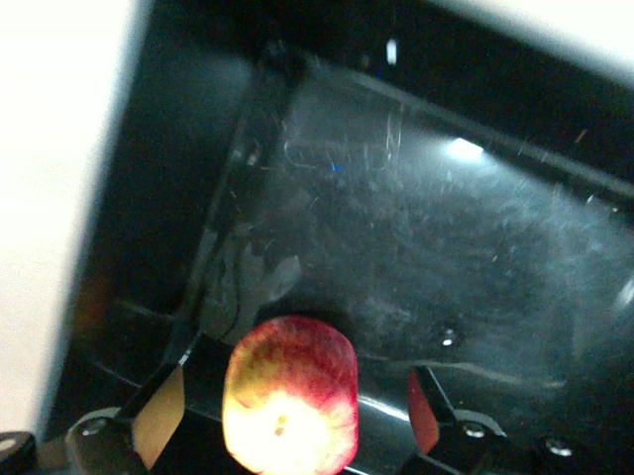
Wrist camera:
**quick q: the round red-and-yellow apple @ 290,394 under 70 millimeters from the cam?**
No.

**Compute the depth difference, point 430,247 minus point 159,422. (Unit: millimeters)**
80 millimeters.

**The round red-and-yellow apple @ 290,394 is how far from point 159,422? (Unit: millimeters)**
54 millimeters.

